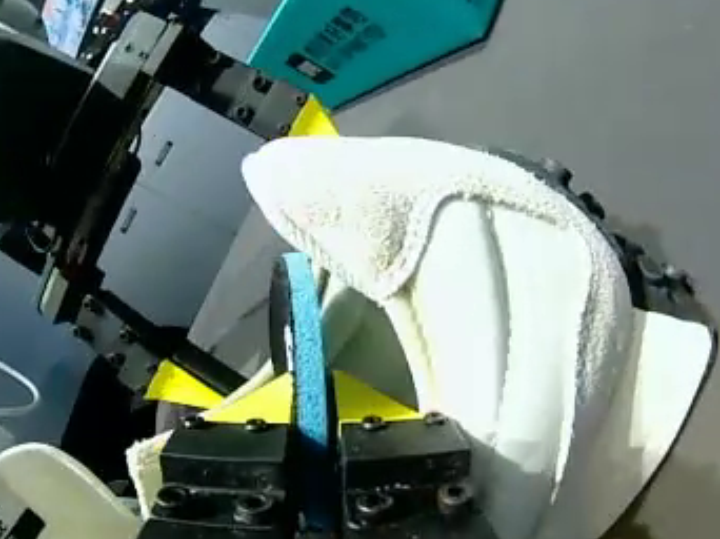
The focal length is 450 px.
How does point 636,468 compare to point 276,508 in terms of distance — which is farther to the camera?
point 636,468

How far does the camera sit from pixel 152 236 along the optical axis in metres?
2.27

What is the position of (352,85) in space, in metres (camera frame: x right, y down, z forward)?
(-0.006, -0.216, 0.495)

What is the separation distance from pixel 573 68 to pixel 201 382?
0.23 m

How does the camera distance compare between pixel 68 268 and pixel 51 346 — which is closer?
pixel 68 268

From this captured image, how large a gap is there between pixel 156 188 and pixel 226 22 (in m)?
1.05

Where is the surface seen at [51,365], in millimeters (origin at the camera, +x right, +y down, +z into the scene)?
(-1754, 616, 2106)

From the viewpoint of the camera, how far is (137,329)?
155 millimetres

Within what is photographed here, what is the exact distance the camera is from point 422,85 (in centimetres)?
36.7

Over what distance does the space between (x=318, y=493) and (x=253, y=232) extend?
2.180 ft

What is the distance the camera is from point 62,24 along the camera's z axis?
4599 mm

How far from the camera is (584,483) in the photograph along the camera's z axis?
9.1 cm

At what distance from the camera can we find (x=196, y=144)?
2273 millimetres

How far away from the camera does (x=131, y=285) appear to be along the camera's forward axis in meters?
2.27

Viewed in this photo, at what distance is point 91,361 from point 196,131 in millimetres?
1458

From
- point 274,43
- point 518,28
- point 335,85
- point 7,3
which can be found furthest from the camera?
point 335,85

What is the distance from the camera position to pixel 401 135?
1.193 feet

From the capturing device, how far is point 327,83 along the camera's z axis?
0.52 metres

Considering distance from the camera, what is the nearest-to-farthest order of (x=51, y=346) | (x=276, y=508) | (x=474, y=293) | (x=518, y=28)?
(x=276, y=508) → (x=474, y=293) → (x=518, y=28) → (x=51, y=346)

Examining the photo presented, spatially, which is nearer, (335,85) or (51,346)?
(335,85)

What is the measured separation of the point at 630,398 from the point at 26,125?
20.2cm

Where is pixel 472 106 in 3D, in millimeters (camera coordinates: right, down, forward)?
(77, -107, 278)

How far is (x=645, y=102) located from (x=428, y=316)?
143 millimetres
